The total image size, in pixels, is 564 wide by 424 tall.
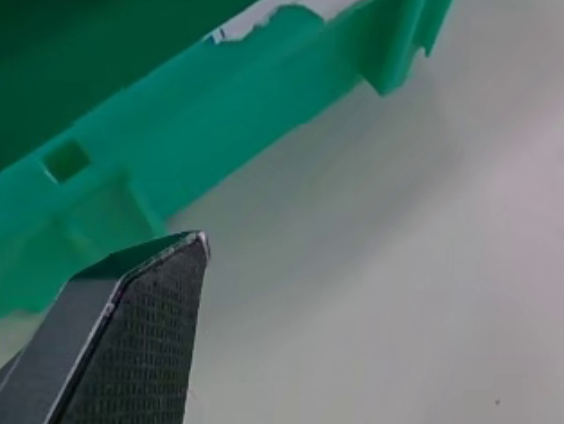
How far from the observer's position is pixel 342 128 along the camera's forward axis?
0.21 meters

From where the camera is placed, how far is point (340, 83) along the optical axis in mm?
207

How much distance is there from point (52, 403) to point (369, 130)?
15.9 cm

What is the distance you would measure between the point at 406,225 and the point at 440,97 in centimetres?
4.3

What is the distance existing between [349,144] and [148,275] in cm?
13.5

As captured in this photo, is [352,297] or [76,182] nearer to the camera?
[76,182]

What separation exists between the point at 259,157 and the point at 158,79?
0.07m

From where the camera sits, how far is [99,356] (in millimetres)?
69

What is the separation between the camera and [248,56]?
0.14 meters

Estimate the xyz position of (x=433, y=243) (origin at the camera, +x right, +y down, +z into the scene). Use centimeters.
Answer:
(4.3, 0.9, 19.9)

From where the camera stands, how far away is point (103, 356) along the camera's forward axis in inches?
2.73

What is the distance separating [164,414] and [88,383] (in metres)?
0.02

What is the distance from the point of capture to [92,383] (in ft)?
0.22

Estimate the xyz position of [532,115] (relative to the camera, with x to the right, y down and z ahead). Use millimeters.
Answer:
(77, -30, 211)

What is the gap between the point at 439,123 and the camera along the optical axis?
0.21 m

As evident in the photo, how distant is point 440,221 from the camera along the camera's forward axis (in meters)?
0.20

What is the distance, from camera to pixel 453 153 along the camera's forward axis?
208mm

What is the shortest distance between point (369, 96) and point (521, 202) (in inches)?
2.17

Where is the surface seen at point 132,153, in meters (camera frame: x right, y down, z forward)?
(-0.028, -0.011, 0.136)
